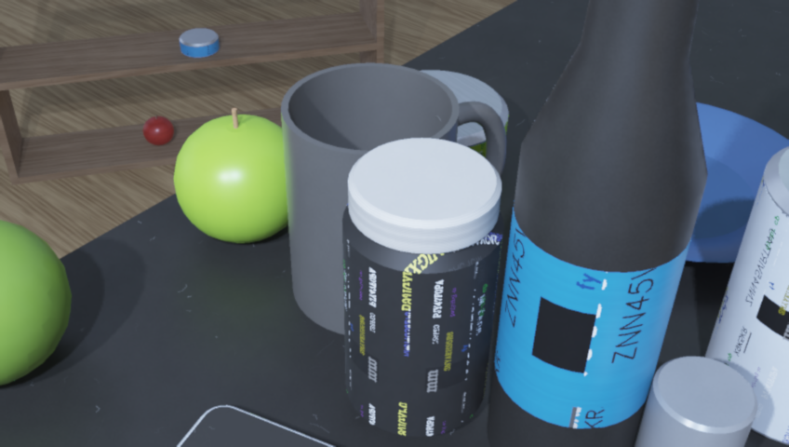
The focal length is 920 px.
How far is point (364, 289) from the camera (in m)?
0.34
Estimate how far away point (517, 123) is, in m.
0.58
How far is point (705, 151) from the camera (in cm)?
54.8
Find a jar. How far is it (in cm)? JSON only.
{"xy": [420, 283], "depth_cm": 32.4}
